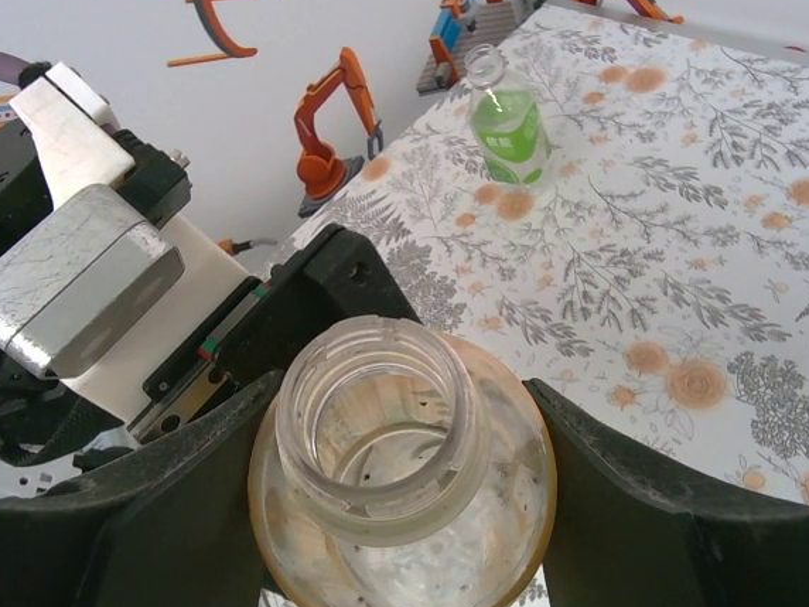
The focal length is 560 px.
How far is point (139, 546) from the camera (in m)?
0.07
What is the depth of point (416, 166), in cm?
69.6
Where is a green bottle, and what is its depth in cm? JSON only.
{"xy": [507, 123], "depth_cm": 51.2}
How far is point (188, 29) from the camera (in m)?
0.59
